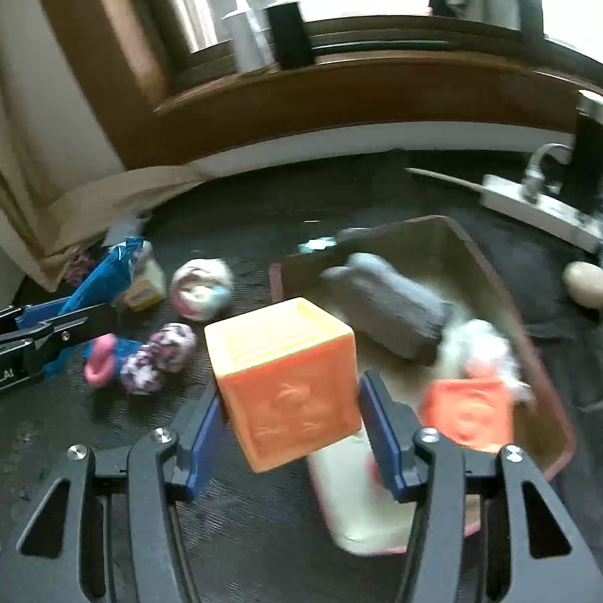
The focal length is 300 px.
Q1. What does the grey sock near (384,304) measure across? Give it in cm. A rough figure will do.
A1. 6 centimetres

